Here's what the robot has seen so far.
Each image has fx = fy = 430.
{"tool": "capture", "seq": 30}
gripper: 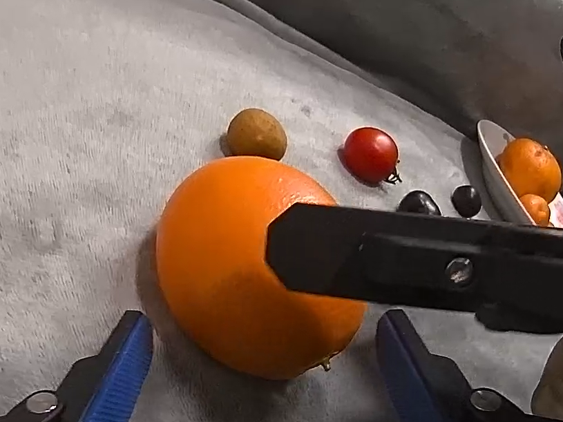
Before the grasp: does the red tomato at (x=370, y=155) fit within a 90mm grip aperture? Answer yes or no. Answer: yes
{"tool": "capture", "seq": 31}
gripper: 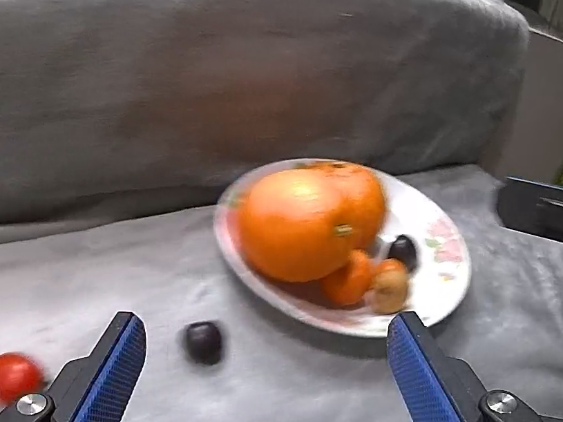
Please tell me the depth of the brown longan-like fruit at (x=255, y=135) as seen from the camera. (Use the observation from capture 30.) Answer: 194mm
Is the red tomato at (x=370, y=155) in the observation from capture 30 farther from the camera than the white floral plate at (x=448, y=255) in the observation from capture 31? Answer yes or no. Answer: no
